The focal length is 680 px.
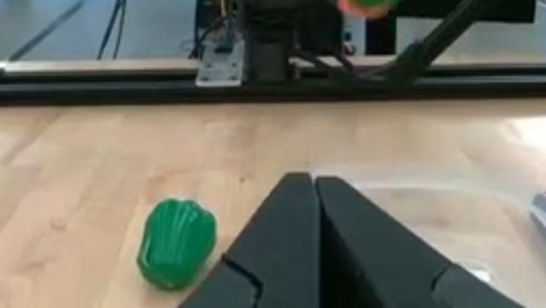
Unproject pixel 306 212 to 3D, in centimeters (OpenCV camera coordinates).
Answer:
(0.4, 0.8, 9.2)

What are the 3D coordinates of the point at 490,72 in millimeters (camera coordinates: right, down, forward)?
(246, -93, 775)

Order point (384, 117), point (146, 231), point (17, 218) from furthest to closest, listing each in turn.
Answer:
point (384, 117) > point (17, 218) > point (146, 231)

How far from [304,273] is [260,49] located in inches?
27.27

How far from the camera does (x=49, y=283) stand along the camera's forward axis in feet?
1.451

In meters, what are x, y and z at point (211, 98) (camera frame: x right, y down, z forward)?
(-0.067, -0.062, 0.743)

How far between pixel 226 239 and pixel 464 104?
0.352 metres

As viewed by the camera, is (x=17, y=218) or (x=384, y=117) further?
(x=384, y=117)

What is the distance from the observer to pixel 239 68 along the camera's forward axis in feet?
2.540

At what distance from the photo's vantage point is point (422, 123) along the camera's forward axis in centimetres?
67.7

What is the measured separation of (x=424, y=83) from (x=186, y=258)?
1.328 feet

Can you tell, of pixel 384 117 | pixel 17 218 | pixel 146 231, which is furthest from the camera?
pixel 384 117

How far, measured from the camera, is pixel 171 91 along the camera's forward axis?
2.432 ft

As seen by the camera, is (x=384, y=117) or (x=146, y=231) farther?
(x=384, y=117)

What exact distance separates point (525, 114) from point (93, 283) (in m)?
0.461

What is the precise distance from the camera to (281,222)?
0.089m

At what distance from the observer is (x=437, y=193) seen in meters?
0.542

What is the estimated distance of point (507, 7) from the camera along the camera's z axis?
3.315 feet

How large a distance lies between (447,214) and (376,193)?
0.059m

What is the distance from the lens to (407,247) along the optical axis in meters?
0.081

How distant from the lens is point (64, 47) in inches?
140.19

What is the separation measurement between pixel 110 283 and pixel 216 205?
11.7 centimetres
